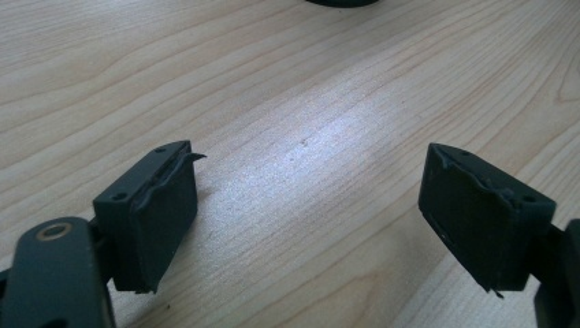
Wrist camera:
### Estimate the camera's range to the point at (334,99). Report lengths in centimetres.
13.1 cm

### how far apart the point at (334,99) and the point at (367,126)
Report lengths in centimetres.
1.9 cm

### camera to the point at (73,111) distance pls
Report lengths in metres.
0.110 m

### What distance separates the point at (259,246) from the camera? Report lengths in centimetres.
10.0 cm

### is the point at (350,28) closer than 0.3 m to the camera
yep

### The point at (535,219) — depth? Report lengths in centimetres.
6.3 cm

